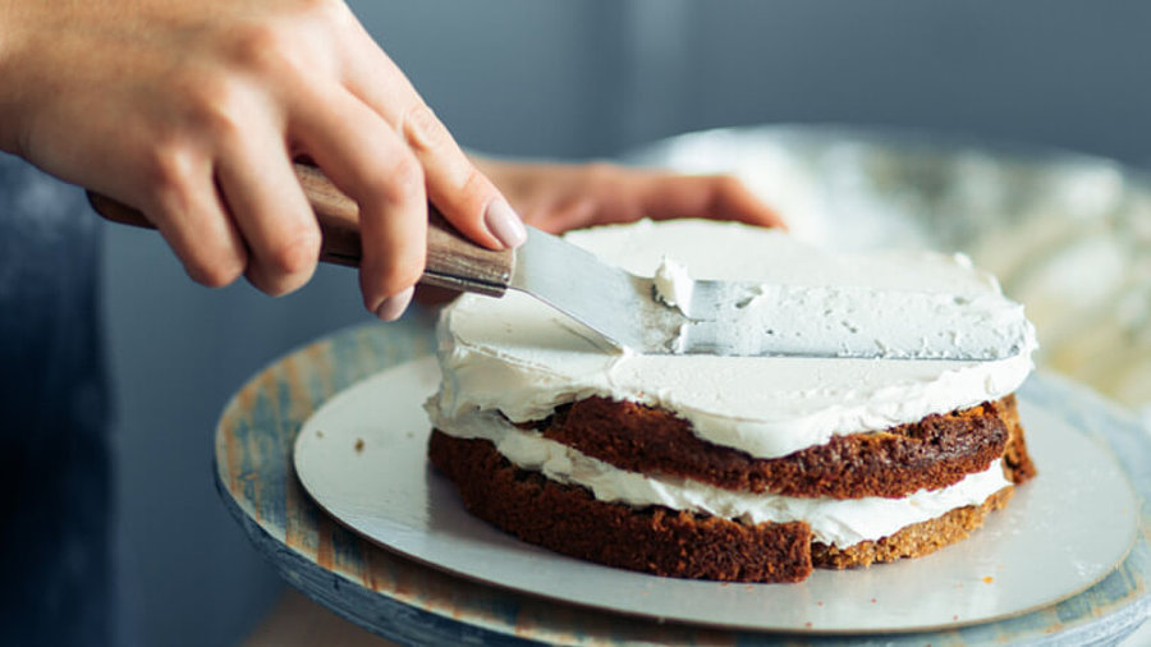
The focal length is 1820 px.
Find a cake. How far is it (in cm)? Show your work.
Position in the image: (723, 425)
Opposite edges: (431, 414), (1019, 435)
Span in pixels = √((1019 - 431)² + (435 - 414)²) = 588 px
Real span ≈ 15.6 cm
Distance from the camera = focal length · real span / span in pixels = 1820 · 15.6 / 588 = 48.3 cm
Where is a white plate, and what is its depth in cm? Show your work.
Position in the image: (833, 601)
Opposite edges: (302, 480), (1114, 563)
Span in pixels = √((1114 - 302)² + (563 - 480)²) = 816 px
Real span ≈ 21.8 cm
Distance from the camera = focal length · real span / span in pixels = 1820 · 21.8 / 816 = 48.6 cm
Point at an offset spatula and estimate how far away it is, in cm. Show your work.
Position in the image: (696, 319)
Opposite edges: (95, 203), (1016, 350)
Span in pixels = √((1016 - 95)² + (350 - 203)²) = 933 px
Real span ≈ 25.4 cm
Distance from the camera = focal length · real span / span in pixels = 1820 · 25.4 / 933 = 49.5 cm
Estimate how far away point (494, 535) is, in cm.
49.3
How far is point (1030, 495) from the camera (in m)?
0.526
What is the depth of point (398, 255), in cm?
43.2
